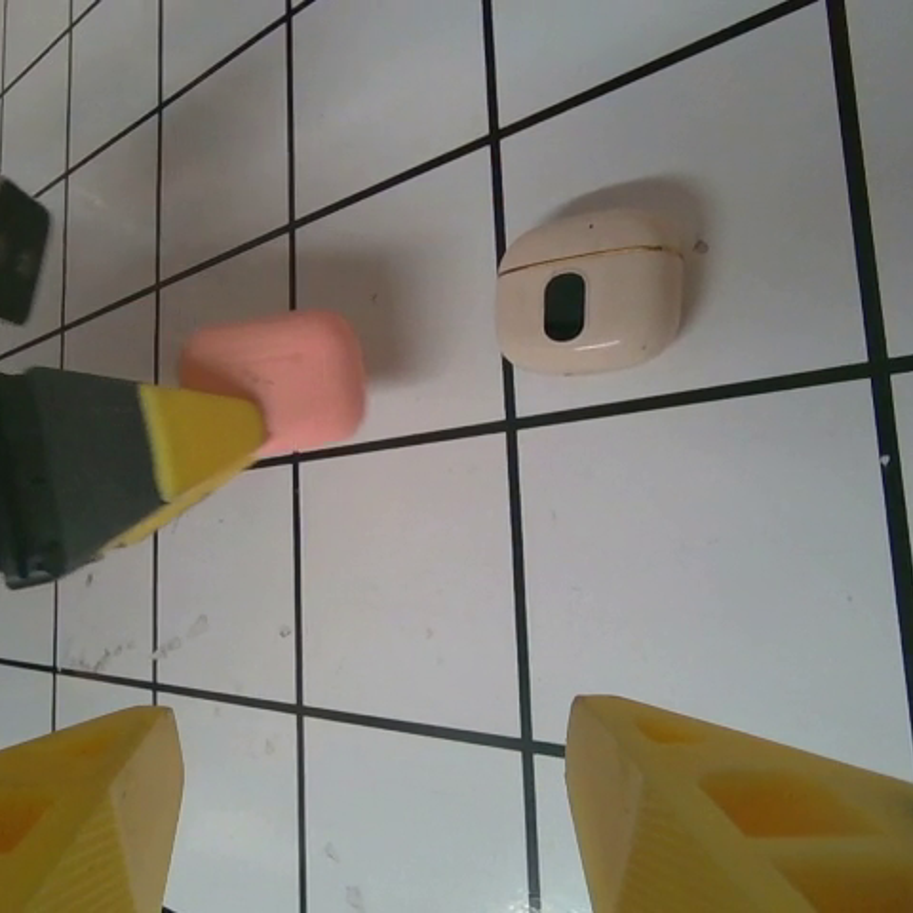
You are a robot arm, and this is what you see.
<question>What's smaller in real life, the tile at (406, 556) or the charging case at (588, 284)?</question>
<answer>charging case</answer>
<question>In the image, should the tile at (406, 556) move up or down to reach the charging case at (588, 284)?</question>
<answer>up</answer>
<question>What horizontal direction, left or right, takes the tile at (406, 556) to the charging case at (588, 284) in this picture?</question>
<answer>right</answer>
